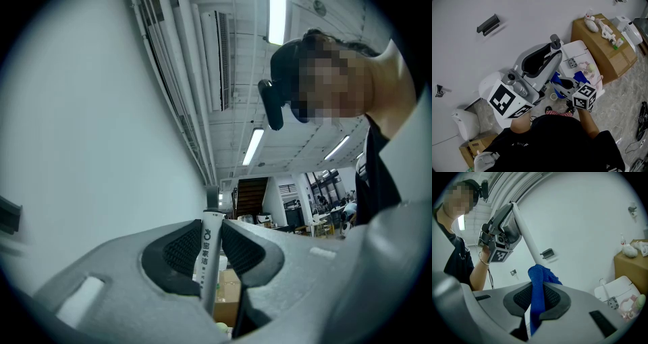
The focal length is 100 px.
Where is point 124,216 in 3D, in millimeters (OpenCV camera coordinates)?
(-588, 307, 525)

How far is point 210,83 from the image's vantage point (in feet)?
3.608

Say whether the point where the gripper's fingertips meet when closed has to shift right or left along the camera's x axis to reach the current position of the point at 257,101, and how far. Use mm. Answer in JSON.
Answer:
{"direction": "right", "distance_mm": 785}

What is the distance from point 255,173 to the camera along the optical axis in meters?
3.763

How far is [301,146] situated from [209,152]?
2835 mm

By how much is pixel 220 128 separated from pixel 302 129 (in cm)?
206.6

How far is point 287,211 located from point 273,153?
2177mm

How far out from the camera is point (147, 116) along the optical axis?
0.862m

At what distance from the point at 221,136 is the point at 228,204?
3.405m

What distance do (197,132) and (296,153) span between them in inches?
130.64

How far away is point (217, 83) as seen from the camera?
1097mm

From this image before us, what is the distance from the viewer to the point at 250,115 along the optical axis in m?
1.742

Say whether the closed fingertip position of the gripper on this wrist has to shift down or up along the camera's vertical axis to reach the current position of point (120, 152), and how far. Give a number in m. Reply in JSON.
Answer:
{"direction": "up", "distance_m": 0.181}

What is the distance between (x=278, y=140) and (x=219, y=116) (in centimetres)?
168.2

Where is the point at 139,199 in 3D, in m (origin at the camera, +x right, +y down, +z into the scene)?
(-0.584, 0.237, 0.702)

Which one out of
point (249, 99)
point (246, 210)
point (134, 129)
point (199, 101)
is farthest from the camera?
point (246, 210)

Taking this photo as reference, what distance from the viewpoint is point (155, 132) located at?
3.315 feet

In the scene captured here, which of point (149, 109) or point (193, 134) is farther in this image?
point (193, 134)

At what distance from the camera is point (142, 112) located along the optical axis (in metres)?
0.773

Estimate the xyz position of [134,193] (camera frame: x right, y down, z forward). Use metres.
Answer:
(-0.593, 0.173, 0.655)

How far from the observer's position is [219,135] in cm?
219.3

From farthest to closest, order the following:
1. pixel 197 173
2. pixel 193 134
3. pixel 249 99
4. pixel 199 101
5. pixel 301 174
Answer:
pixel 301 174 > pixel 197 173 > pixel 193 134 > pixel 249 99 > pixel 199 101

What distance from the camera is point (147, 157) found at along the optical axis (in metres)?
0.874

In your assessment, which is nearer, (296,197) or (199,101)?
(199,101)

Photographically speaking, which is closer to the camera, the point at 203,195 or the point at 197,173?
the point at 197,173

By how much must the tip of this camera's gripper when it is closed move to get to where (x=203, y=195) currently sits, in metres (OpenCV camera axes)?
(-0.317, 0.813, 3.387)

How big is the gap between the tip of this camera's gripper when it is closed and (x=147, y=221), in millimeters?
941
